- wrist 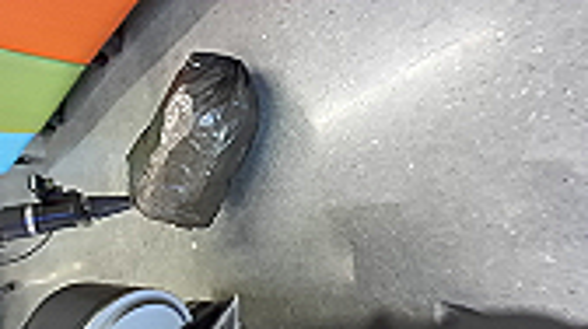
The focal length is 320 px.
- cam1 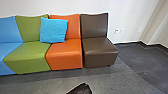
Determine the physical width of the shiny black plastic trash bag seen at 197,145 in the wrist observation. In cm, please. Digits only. 18
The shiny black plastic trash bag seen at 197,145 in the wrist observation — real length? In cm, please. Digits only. 35
